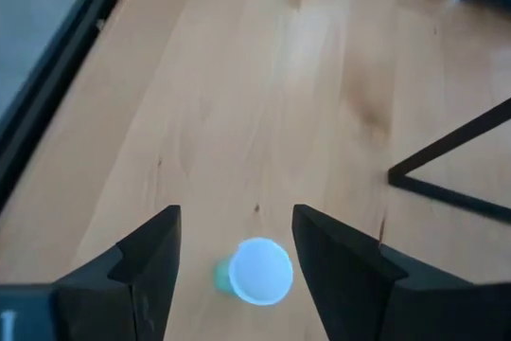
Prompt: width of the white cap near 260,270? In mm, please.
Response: approx. 28 millimeters

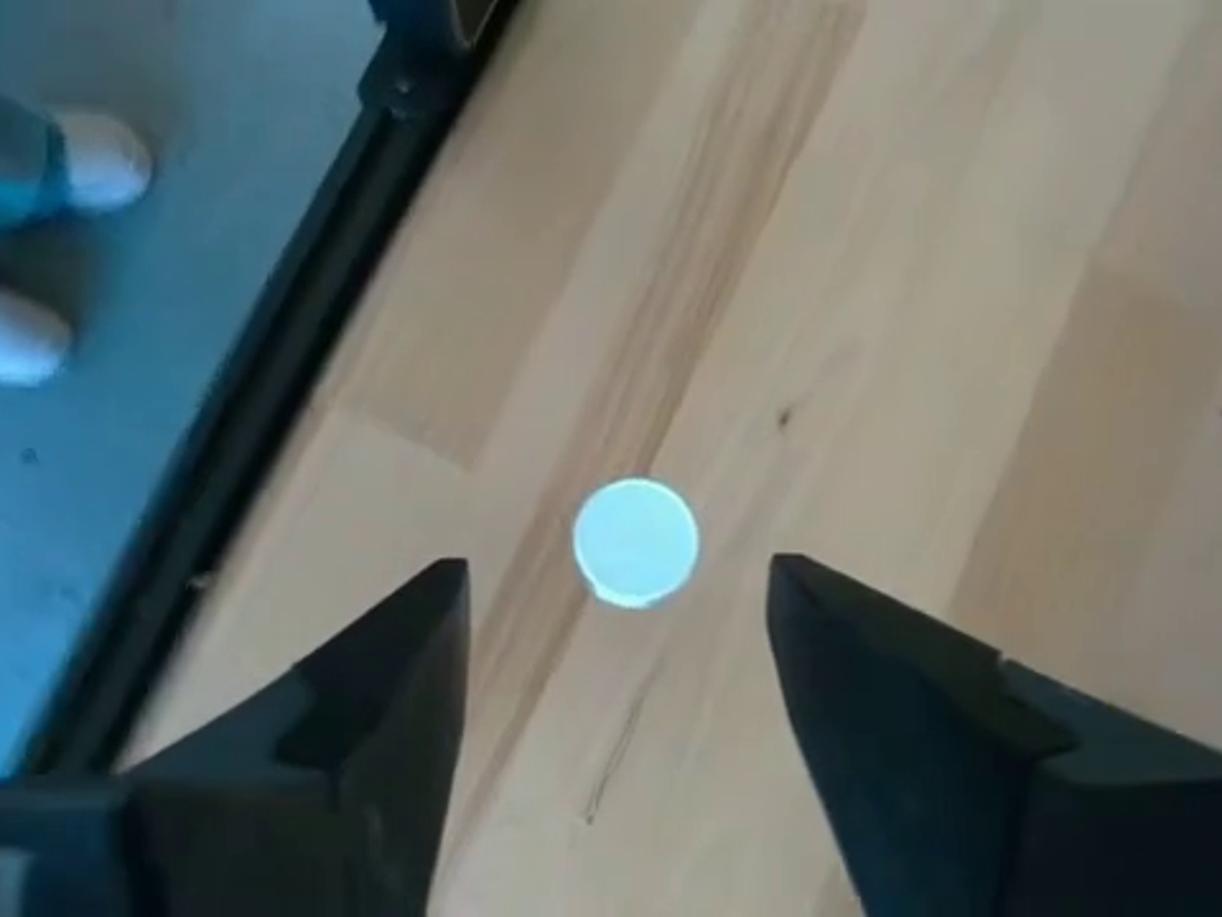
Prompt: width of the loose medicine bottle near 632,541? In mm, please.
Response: approx. 27 millimeters

